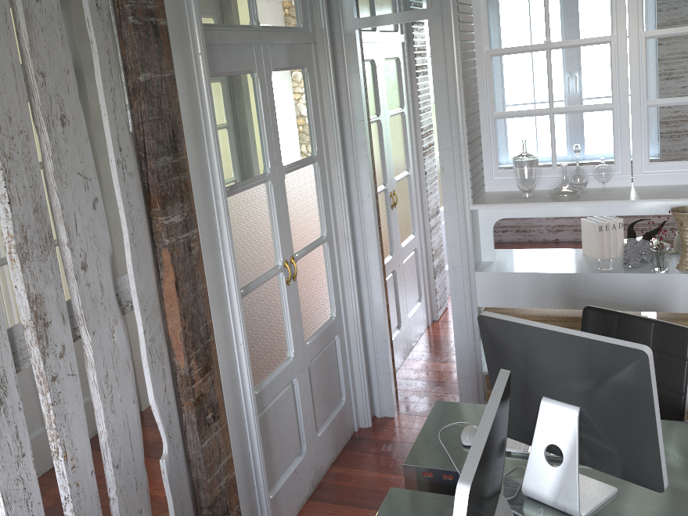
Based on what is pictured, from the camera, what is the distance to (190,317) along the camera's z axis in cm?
235

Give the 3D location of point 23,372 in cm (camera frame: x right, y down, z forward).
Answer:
(-168, 60, 366)

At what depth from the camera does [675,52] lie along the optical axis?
327cm

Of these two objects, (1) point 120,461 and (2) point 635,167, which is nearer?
(1) point 120,461

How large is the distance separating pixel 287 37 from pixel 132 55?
1138 millimetres

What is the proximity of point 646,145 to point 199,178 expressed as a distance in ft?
7.39

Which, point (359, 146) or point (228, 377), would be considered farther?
point (359, 146)

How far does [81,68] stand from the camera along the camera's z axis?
3.84 meters

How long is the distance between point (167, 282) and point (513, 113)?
214cm

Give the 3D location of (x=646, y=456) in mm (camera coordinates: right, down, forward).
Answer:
(751, 492, 1789)

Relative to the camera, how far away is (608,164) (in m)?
3.52

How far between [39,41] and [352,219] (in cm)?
216

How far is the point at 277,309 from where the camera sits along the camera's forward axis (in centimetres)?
306

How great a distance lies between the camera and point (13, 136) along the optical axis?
1704 mm

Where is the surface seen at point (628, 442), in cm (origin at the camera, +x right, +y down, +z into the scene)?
(71, 46, 180)

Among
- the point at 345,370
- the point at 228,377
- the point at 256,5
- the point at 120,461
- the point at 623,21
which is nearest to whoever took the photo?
the point at 120,461

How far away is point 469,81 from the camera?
3.43 meters

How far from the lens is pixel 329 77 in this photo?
341 centimetres

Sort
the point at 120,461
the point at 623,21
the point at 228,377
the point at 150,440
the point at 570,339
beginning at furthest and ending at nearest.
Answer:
the point at 150,440 → the point at 623,21 → the point at 228,377 → the point at 120,461 → the point at 570,339

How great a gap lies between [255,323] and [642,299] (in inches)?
71.7

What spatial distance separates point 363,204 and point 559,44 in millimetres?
1275

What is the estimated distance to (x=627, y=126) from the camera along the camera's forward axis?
11.2 ft
